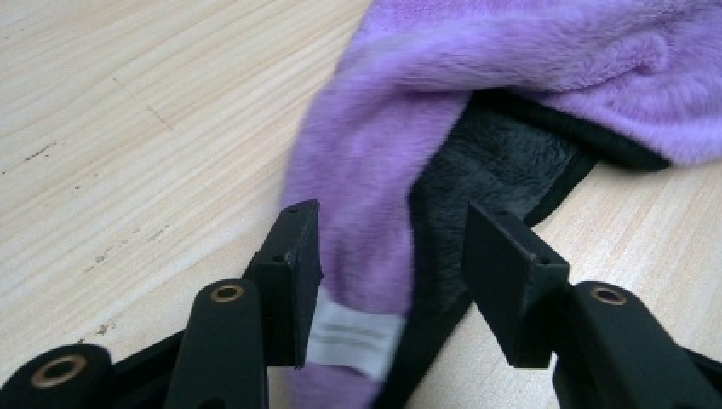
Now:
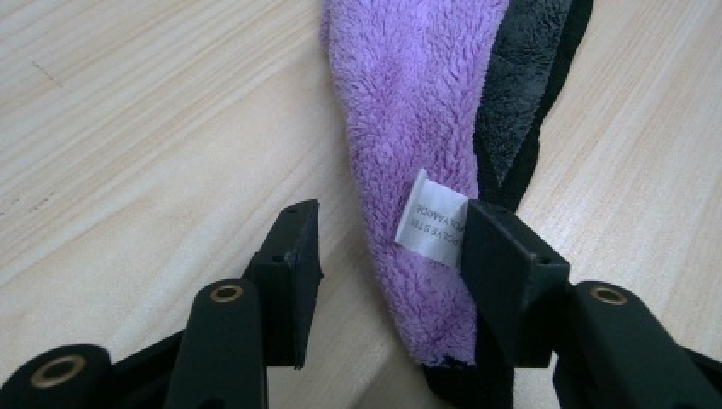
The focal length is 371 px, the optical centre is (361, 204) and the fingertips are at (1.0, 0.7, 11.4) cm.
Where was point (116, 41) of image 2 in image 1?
[218, 90]
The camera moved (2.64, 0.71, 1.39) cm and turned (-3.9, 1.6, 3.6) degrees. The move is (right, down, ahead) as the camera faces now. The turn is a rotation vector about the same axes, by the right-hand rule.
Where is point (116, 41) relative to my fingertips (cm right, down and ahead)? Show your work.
In image 1: (218, 90)
Lens distortion: small
Corrected for the turn = (218, 90) rotated by (3.9, -1.6, -3.6) degrees = (195, 70)
Parallax in x = 195 - 116 = 79 px
Pixels from centre = 195 - 361 = -166 px
Depth = (focal length × move right - pixels from centre × move ahead) / parallax = (371 × 2.64 - (-166) × 1.39) / 79 = (979.44 - (-230.74)) / 79 = 1210.18 / 79 = 15.3 cm
Right of the camera = (x - centre x) × depth / focal length = (116 - 361) × 15.3 / 371 = -10.1 cm
Down from the camera = (y - centre y) × depth / focal length = (41 - 204) × 15.3 / 371 = -6.7 cm
From the fingertips = (right, down, depth) - fingertips = (-10.1, -6.7, 15.3) - (1.0, 0.7, 11.4) = (-11.1, -7.4, 3.9) cm
Is that point where the fingertips would close? no
